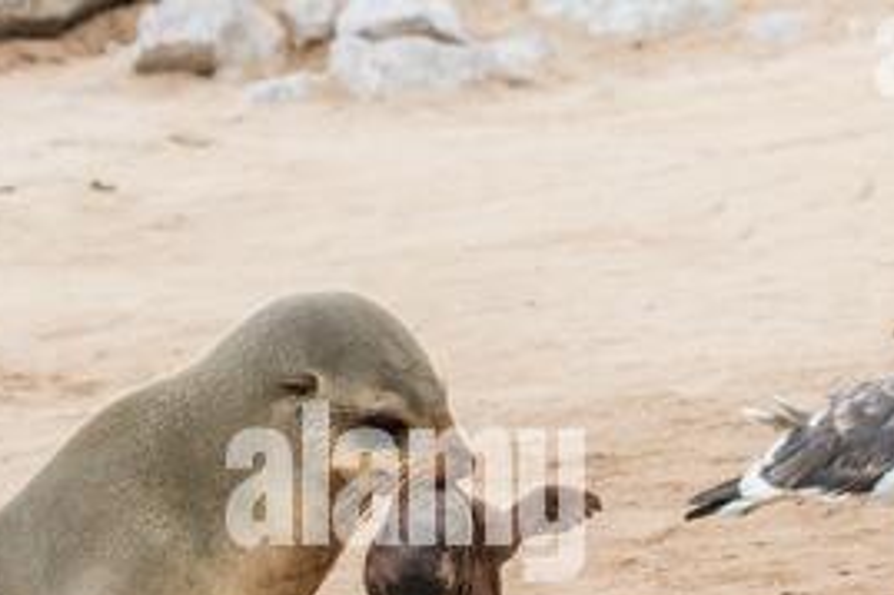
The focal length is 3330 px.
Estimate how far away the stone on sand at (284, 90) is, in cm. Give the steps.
Edges: (243, 93), (324, 83)
Physical size ≈ 33.9 cm
Size in the image = √((324 - 243)² + (93 - 83)²) = 82 px
Depth = focal length · physical size / size in the image = 3330 · 33.9 / 82 = 1376.7 cm
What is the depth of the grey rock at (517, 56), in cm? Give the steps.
Edges: (485, 52), (551, 52)
Physical size ≈ 27.5 cm
Size in the image = 551 - 485 = 66 px
Depth = focal length · physical size / size in the image = 3330 · 27.5 / 66 = 1387.5 cm
